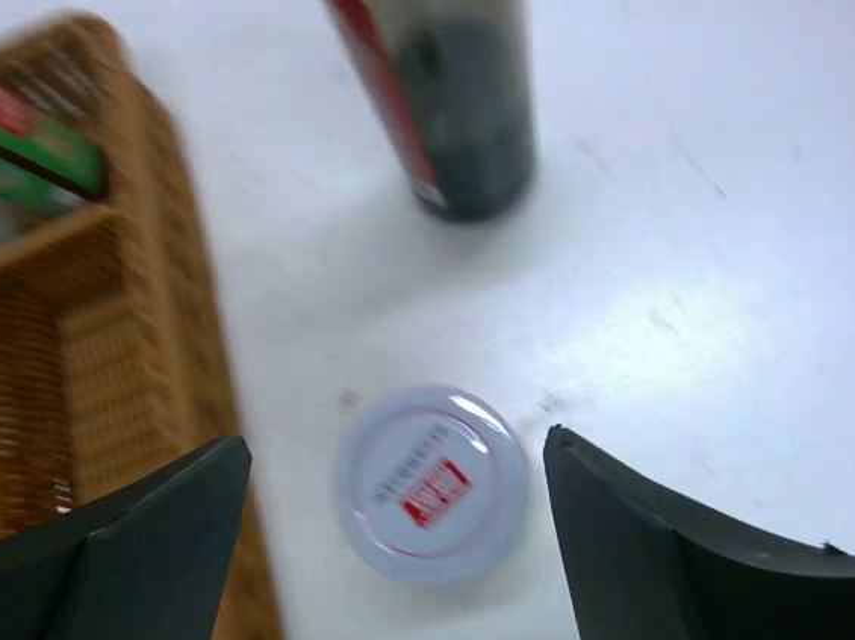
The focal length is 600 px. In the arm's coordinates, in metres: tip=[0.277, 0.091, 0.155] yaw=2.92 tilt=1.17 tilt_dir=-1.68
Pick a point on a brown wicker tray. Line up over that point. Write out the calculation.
Brown wicker tray: pixel (83, 326)
Spot straight below the gripper: (432, 463)
Error right in the picture ≈ -0.219 m
Error up in the picture ≈ 0.096 m
Picture right, in the arm's axes = (cos(yaw), sin(yaw)) = (cos(2.92), sin(2.92)) = (-0.976, 0.220)
Picture up, in the arm's axes = (-sin(yaw), cos(yaw)) = (-0.220, -0.976)
Move = error right × picture right + error up × picture up = -0.219 × (-0.976, 0.220) + 0.096 × (-0.220, -0.976) = (0.193, -0.142) m
Goal = tip + move = (0.277, 0.091) + (0.193, -0.142) = (0.470, -0.051) m
Distance to move = √(0.193² + (-0.142)²) = 0.240 m
Lined up to begin with (within 0.02 m)? 0.240 ≥ 0.02, so no
